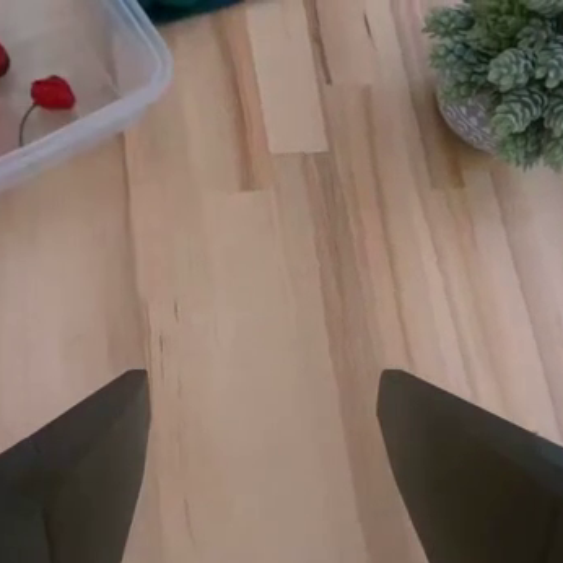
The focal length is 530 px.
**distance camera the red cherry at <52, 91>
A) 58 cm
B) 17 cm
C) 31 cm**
C

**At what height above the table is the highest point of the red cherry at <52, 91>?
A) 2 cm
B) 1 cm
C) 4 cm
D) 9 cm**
A

